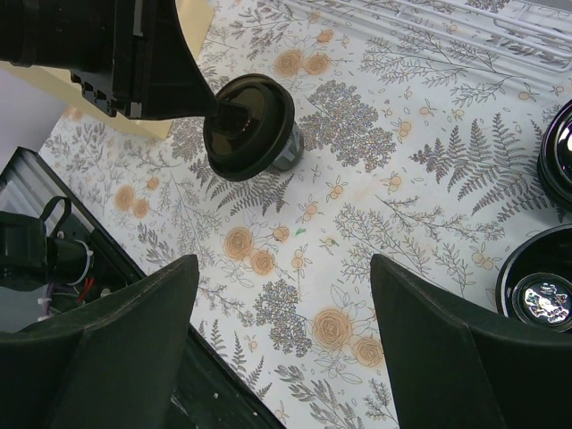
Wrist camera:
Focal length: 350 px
Which way along the image's horizontal axis does the black cup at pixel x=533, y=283 need to go to meet the black lid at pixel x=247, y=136? Reply with left or right. left
If the robot picked up the black cup, which way would it have to carry it in the image to reach the black lid, down or up? up
After a forward step of 9cm, would the gripper's fingertips sit beyond the black lid? Answer yes or no. no
